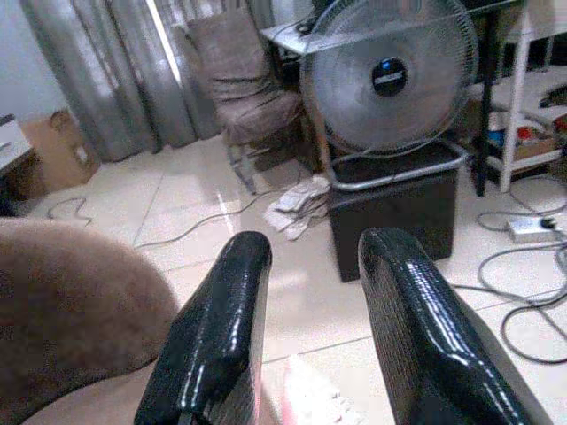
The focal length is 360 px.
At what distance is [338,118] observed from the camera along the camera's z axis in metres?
1.042

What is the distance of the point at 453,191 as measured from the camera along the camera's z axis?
3.451 feet

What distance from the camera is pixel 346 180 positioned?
3.586 ft

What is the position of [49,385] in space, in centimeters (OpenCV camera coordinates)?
(-40.1, 29.5, 61.3)

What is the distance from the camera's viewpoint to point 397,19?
974 millimetres

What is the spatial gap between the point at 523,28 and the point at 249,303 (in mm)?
1413

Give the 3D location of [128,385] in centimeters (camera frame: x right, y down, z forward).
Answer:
(-27.3, 30.2, 62.6)

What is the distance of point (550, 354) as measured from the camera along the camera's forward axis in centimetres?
86.9

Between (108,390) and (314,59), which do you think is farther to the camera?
(314,59)

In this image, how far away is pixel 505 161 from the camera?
134.8 cm

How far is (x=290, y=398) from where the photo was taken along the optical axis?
56.6 cm

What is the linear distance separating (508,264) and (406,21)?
783mm

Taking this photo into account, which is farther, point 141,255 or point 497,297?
point 497,297

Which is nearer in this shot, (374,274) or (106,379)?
(374,274)

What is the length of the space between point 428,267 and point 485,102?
56.30 inches

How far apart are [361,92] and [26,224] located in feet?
2.692

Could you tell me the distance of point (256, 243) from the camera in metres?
0.087

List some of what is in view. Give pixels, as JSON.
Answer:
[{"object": "chair", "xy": [244, 88]}]
